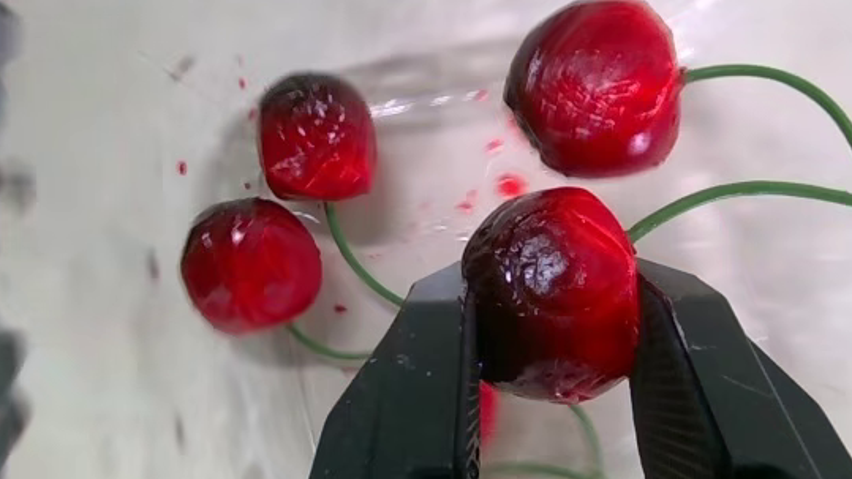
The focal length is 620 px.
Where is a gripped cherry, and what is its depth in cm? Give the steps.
Position in the image: (250, 266)
Opposite edges: (185, 285), (314, 242)
Size in the image = sqrt((314 - 185)^2 + (285 - 242)^2) = 136 px
Physical size ≈ 2.9 cm
Depth = focal length * physical size / size in the image = 620 * 2.9 / 136 = 13.2 cm
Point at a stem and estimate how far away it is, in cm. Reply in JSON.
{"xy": [362, 274], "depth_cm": 15.9}
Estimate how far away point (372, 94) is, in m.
0.16
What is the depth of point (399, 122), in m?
0.16
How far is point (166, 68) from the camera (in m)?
0.16
